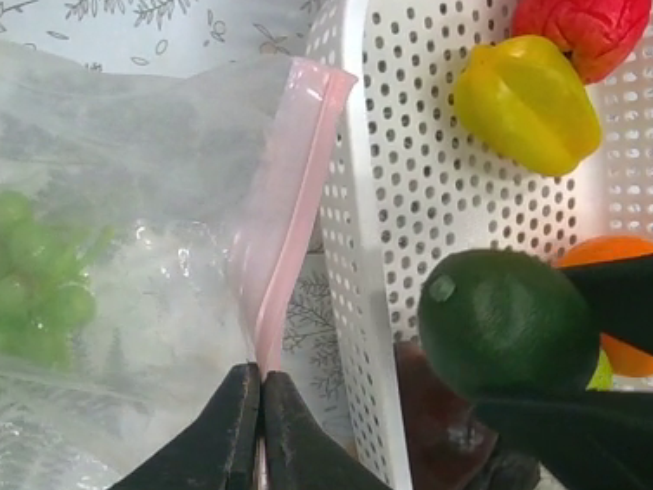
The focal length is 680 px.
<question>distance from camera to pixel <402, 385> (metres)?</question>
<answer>Roughly 0.338 metres.</answer>
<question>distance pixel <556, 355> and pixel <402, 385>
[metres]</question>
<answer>Best guess: 0.121 metres.</answer>
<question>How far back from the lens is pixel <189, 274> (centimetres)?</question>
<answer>32.9 centimetres, roughly.</answer>
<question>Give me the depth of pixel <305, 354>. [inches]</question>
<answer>It's 14.6 inches away.</answer>
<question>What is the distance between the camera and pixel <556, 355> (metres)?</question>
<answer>Its depth is about 0.228 metres.</answer>
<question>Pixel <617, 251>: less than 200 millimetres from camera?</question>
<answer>No.</answer>
